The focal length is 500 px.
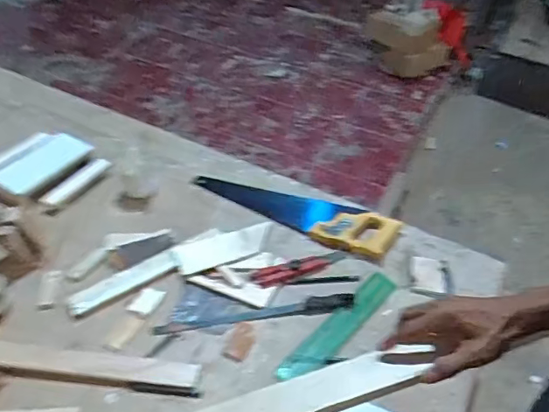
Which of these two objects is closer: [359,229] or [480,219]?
[359,229]

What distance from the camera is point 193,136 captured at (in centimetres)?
213.6

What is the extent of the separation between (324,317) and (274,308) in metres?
0.081

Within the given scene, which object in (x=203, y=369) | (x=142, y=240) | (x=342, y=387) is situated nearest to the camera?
(x=342, y=387)

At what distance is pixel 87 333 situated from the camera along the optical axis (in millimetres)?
771

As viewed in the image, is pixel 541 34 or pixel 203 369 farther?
pixel 541 34

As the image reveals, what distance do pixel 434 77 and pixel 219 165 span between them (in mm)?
1622

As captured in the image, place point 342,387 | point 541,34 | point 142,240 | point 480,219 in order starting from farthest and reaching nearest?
point 541,34 > point 480,219 > point 142,240 > point 342,387

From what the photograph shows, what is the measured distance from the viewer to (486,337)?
496 mm

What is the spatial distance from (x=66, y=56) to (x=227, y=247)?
2078 millimetres

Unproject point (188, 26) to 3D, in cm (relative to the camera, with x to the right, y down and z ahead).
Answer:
(-44.8, -95.2, 269.7)

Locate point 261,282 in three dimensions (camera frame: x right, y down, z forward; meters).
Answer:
(-0.019, 0.125, 0.821)

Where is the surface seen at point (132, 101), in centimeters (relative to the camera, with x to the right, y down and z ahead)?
(-61.2, -45.9, 224.8)

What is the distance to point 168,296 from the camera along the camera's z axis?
2.672ft

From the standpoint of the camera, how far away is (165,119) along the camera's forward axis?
2.157 meters

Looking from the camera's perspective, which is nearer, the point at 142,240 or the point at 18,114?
the point at 142,240

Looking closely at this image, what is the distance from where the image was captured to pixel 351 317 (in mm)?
777

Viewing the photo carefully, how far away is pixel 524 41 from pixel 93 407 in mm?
2205

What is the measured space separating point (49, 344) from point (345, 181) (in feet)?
4.308

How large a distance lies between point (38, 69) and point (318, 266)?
2.275m

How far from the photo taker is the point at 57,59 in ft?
8.402

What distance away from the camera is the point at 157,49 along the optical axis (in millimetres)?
2544

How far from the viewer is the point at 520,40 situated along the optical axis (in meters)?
2.119
